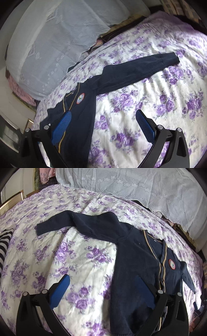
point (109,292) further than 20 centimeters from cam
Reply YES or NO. NO
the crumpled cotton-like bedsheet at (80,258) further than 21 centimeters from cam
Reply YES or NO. NO
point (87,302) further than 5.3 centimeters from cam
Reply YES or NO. YES
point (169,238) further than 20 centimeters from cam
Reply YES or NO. YES
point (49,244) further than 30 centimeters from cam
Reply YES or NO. NO
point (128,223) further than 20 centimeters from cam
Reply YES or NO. YES
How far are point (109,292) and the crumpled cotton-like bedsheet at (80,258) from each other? 9.5 centimeters
